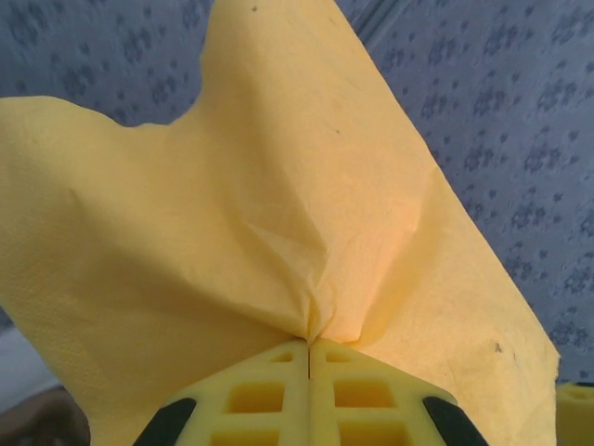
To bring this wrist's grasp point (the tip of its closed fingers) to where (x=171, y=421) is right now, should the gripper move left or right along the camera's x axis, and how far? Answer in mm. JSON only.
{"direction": "left", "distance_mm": 22}

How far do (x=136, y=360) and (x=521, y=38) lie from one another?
622 millimetres

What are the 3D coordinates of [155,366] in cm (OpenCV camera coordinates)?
(-4.3, 4.2, 10.6)

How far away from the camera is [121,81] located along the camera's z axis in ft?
1.62

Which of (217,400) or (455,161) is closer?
(217,400)

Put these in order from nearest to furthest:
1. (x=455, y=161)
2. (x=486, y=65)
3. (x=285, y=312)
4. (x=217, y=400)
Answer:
(x=217, y=400)
(x=285, y=312)
(x=486, y=65)
(x=455, y=161)

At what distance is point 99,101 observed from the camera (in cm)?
50.2

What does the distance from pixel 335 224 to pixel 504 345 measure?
0.07 metres

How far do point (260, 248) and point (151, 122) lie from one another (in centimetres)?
56.4

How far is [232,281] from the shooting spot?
0.317 ft

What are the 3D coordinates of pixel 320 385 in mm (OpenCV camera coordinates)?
(4, 30, 67)

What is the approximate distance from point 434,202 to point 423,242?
0.070ft

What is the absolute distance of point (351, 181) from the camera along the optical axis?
4.59 inches

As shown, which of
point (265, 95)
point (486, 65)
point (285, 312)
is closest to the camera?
point (285, 312)

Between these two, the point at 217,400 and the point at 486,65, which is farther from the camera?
the point at 486,65

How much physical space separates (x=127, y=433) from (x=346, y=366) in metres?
0.08

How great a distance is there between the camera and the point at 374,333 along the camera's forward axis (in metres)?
0.10

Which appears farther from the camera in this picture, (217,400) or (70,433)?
(70,433)

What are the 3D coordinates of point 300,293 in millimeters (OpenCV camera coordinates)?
(0, 18, 92)

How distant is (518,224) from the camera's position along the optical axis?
55.1 centimetres

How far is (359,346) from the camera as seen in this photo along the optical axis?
95 mm

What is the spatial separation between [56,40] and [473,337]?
503 millimetres

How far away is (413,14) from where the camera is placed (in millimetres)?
608

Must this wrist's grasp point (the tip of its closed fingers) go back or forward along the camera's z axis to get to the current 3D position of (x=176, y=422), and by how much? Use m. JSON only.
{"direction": "back", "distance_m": 0.036}

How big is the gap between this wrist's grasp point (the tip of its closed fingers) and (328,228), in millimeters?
36

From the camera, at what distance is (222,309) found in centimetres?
9.6

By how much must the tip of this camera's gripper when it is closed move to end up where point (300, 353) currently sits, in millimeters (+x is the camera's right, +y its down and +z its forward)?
(-2, -6, -12)
